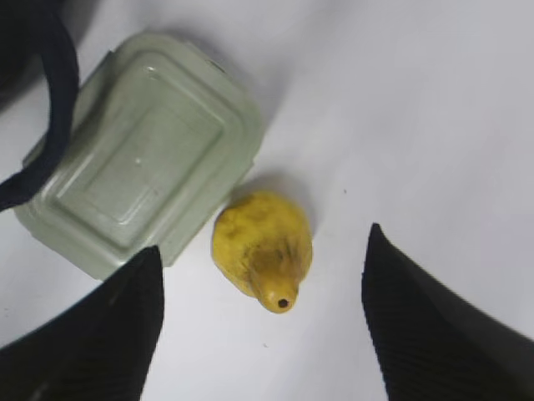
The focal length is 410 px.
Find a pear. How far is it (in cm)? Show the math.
Position in the image: (264, 248)
Edges: (220, 214), (306, 273)
Size in pixels = √((306 − 220)² + (273 − 214)²) = 104 px
Actual size ≈ 6.7 cm
Distance = focal length × actual size ÷ size in pixels = 410 × 6.7 ÷ 104 = 26.4 cm
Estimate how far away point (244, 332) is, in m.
0.318
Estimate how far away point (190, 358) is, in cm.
31.7
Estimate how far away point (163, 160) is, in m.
0.240
